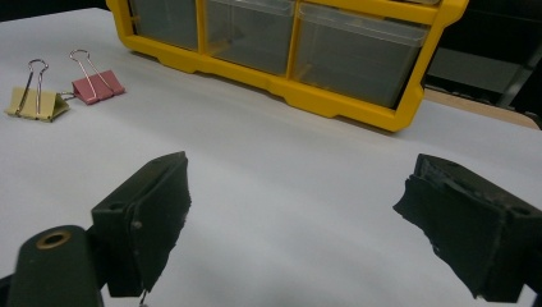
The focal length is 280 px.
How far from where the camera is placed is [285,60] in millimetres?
305

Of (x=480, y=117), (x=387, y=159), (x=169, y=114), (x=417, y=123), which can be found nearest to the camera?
(x=387, y=159)

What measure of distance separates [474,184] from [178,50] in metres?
0.363

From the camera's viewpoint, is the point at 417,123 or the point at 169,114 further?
the point at 417,123

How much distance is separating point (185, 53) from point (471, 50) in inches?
56.85

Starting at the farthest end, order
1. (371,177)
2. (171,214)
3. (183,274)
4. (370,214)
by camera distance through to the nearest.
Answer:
(371,177)
(370,214)
(183,274)
(171,214)

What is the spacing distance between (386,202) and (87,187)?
22.2 centimetres

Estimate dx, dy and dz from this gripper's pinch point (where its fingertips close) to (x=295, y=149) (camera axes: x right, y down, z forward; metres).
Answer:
(0.015, -0.010, 0.145)

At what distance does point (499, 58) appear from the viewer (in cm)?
126.2

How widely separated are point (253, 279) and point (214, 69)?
0.263m

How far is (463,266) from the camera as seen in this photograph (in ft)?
0.219

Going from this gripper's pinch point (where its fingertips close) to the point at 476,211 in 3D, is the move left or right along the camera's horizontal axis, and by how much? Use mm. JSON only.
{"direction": "right", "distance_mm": 38}

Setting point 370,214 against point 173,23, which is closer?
point 370,214

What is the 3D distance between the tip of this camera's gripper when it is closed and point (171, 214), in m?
0.049

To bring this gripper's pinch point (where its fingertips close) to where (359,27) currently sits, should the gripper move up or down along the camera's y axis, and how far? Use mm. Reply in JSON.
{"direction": "up", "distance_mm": 118}

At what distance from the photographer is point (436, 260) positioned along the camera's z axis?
0.177 meters

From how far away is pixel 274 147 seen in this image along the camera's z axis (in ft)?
0.838

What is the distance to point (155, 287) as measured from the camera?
15.0 centimetres

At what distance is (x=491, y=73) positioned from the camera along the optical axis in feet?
4.226

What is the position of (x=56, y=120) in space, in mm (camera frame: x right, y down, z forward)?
(-200, -30, 258)

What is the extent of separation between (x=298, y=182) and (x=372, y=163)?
2.99 inches

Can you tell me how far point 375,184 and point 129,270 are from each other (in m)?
0.201

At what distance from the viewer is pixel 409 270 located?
170mm

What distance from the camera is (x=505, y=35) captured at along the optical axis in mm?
1211

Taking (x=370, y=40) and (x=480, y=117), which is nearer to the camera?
(x=370, y=40)

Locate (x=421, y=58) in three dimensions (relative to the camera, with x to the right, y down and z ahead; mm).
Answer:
(129, -82, 237)

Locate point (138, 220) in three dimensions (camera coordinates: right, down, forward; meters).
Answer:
(-0.032, 0.016, 0.066)
